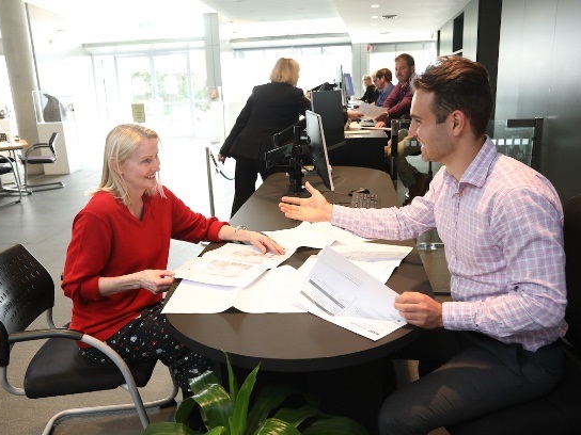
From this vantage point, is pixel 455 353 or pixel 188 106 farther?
pixel 188 106

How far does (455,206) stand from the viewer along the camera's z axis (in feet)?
4.84

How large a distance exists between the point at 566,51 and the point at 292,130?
217 cm

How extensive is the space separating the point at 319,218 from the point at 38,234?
4360 mm

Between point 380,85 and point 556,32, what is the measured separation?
5.01m

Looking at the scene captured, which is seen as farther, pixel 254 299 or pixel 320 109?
pixel 320 109

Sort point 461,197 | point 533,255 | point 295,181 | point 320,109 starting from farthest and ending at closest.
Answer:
1. point 320,109
2. point 295,181
3. point 461,197
4. point 533,255

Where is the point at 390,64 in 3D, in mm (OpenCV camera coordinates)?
(3579, -5503, 17624)

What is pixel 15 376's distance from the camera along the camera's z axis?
253 cm

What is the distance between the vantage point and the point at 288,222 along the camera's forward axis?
89.4 inches

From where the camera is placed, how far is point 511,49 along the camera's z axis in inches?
217

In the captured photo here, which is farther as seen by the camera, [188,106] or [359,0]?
[188,106]

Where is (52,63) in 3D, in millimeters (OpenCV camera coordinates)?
(-5511, -3578, 11189)

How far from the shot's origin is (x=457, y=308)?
50.5 inches

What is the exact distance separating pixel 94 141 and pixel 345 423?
36.1ft

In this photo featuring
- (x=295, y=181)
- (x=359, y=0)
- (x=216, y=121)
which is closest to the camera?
(x=295, y=181)

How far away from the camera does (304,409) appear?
128 cm

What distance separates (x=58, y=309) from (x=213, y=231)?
1913mm

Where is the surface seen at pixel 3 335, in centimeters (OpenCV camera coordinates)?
(-93, 38, 157)

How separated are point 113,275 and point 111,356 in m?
0.32

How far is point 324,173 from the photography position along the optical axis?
2714 millimetres

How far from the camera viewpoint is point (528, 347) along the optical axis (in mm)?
1310

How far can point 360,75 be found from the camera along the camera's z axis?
57.3 ft
